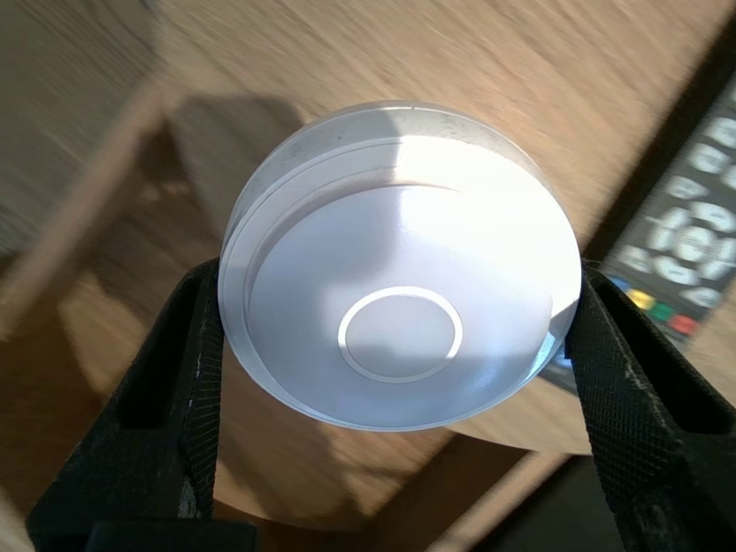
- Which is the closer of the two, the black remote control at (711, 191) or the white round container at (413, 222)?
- The white round container.
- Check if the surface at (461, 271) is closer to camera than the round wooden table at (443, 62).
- Yes.
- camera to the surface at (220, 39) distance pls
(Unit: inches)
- About 7.1 inches.
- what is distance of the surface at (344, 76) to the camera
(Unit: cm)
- About 18.7 centimetres.
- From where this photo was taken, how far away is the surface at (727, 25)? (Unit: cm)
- About 19.1 centimetres.
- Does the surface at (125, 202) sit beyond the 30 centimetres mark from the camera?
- No.
